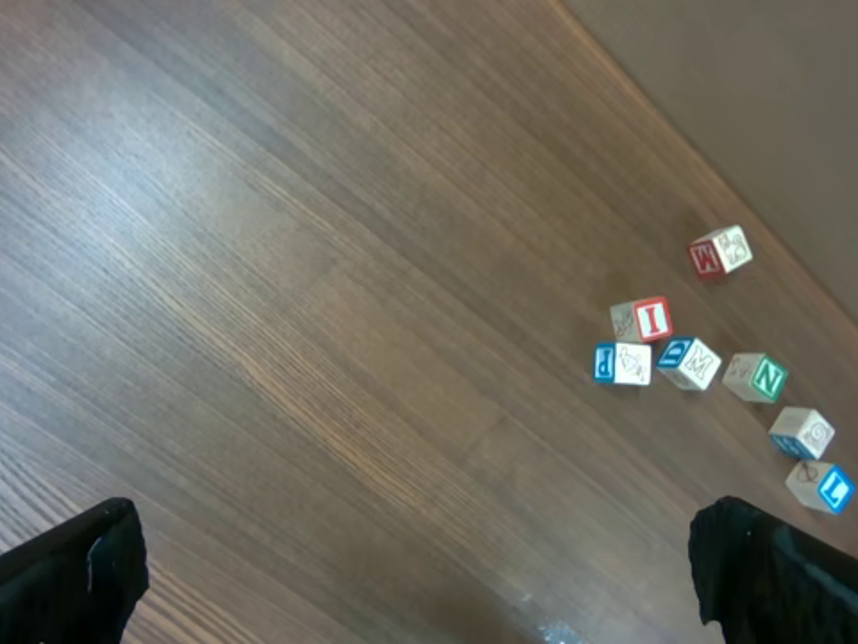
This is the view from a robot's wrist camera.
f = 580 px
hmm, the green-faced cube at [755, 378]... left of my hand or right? Right.
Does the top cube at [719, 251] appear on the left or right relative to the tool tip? Right.
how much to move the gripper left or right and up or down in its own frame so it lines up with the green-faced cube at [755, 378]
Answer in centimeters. 26.0cm to the right; 17.0cm down.
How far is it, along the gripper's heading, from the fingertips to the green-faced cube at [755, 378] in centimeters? 32.5cm.
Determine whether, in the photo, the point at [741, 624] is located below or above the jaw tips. Below.
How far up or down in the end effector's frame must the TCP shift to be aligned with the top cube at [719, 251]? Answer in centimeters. 7.8cm down.
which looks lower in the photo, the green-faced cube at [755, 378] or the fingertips The fingertips.
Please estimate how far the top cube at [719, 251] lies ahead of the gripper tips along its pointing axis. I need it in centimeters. 36.8cm.
